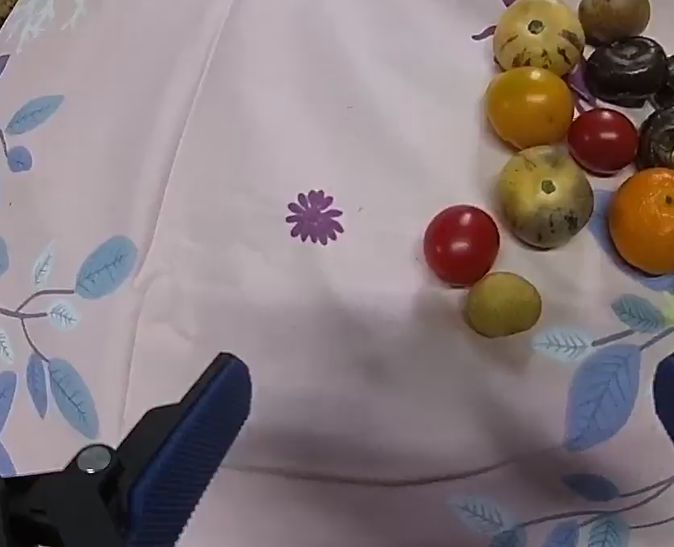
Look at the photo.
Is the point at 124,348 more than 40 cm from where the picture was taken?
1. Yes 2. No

2

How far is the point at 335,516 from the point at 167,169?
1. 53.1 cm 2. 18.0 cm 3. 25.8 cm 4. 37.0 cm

2

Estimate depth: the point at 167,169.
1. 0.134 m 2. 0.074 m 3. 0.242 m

3

